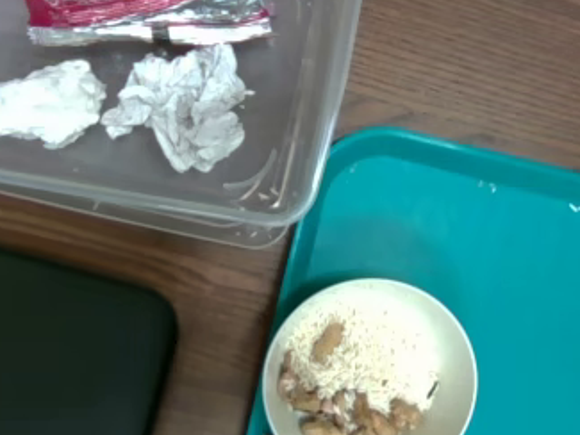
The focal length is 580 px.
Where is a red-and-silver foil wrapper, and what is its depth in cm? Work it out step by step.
Location: (222, 16)
Edges: (31, 10), (265, 7)
Apparent size = sqrt((265 - 31)^2 + (10 - 7)^2) = 234 px
True size ≈ 12.1 cm
Distance from the camera = focal length * true size / apparent size = 580 * 12.1 / 234 = 30.0 cm
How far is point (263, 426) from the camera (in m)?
0.365
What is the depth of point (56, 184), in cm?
33.9
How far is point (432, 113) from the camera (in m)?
0.355
